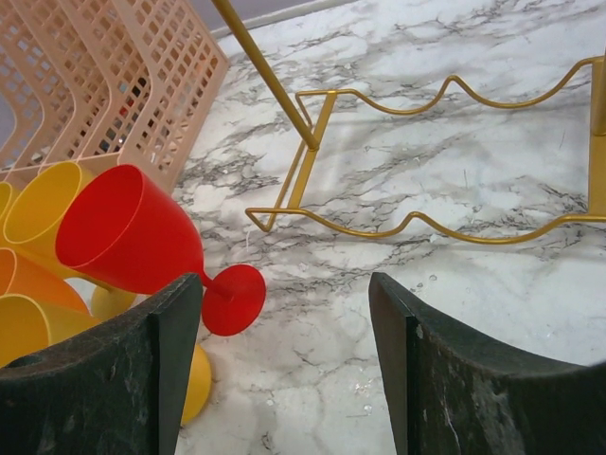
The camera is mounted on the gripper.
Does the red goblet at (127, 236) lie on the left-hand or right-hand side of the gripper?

left

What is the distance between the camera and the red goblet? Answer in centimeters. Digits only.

26.1

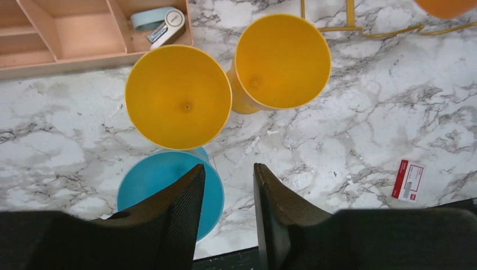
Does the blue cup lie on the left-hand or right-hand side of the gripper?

left

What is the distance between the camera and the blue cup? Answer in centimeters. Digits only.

19.5

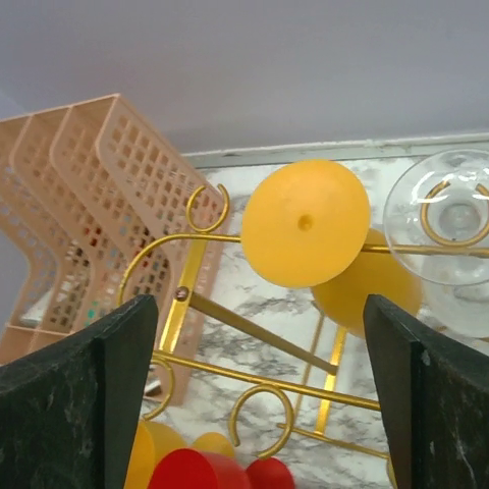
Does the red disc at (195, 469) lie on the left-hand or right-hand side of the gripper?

left

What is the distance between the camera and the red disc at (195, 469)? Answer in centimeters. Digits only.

39.9

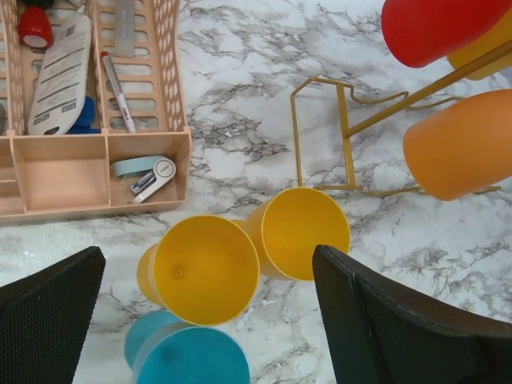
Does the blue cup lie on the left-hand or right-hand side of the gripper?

left

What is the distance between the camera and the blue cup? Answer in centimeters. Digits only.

26.1

